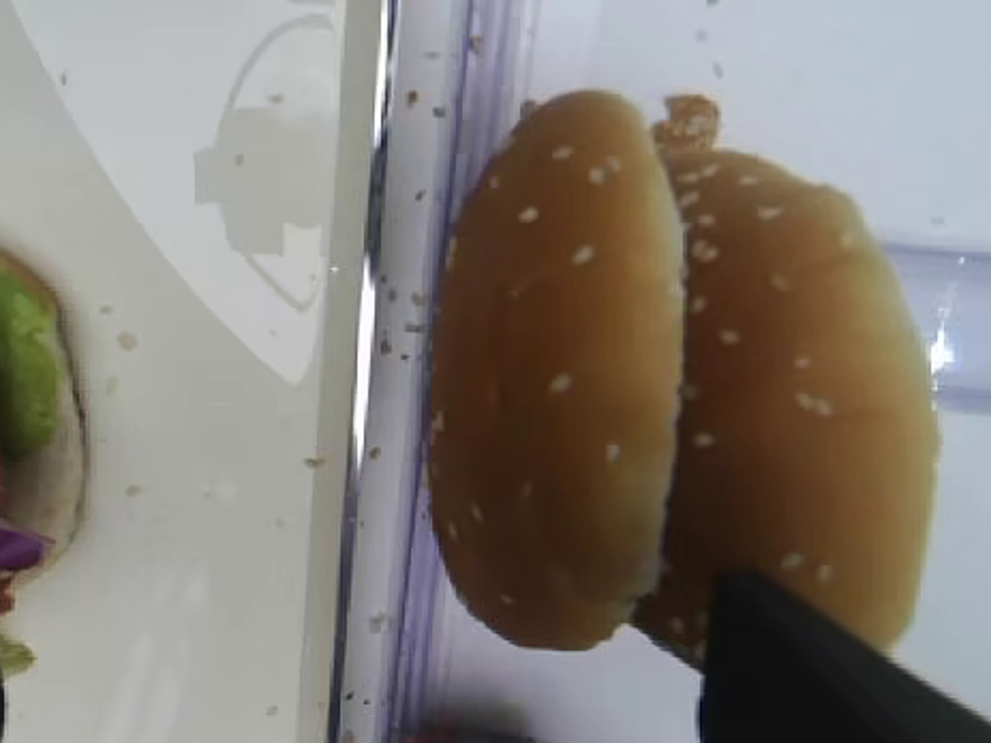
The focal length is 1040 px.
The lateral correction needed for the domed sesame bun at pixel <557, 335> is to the right.
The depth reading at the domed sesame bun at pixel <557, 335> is 0.138 meters.
